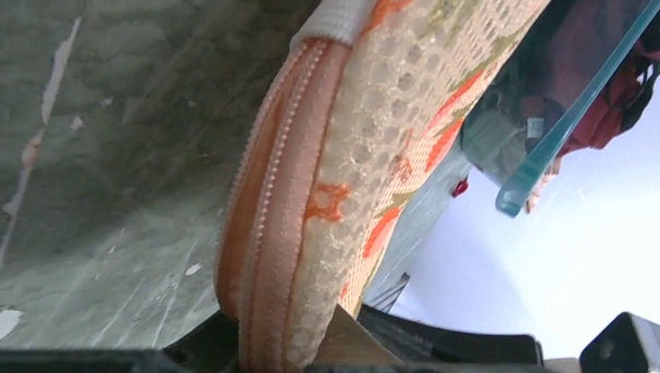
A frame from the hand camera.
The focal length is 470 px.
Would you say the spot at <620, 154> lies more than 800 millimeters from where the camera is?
No.
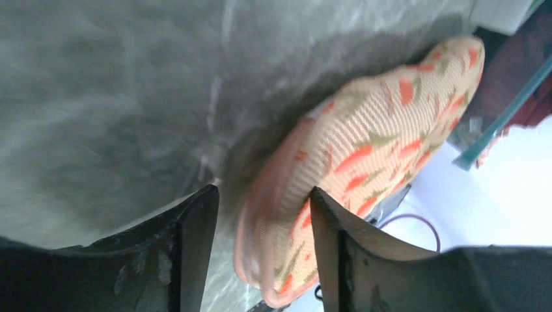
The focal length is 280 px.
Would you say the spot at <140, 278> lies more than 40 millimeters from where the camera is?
Yes.
